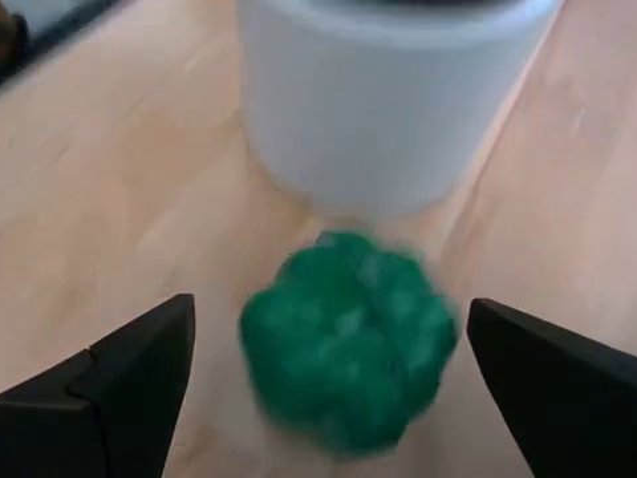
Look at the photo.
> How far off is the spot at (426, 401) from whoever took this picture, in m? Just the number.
0.092
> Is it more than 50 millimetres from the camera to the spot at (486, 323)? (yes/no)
Yes
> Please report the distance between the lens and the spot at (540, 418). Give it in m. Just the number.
0.086
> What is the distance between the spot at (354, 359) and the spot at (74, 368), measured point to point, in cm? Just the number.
5.0
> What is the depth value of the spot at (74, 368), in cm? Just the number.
6.4
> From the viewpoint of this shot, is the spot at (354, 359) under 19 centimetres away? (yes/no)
Yes
